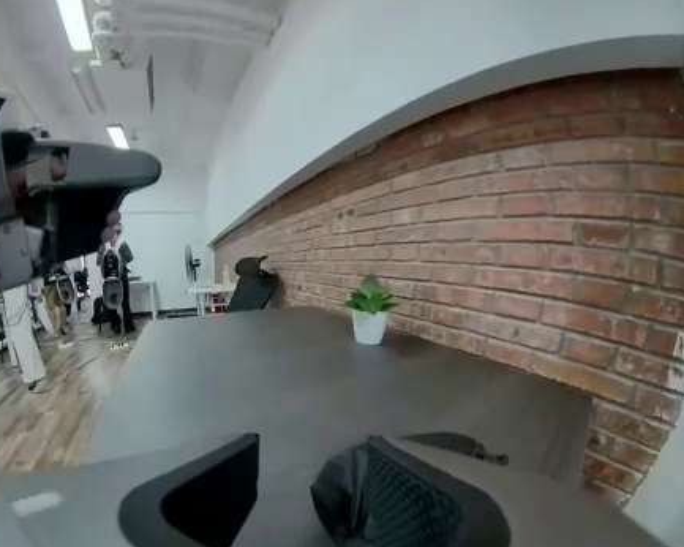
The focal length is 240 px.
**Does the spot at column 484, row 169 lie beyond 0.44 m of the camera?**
yes

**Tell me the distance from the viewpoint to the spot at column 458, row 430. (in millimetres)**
276 mm

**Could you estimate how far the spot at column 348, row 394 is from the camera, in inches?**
14.6 in

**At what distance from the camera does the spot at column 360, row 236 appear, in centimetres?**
95.4 cm

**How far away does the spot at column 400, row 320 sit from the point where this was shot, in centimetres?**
78.3 cm

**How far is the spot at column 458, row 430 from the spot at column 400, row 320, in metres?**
0.511 m

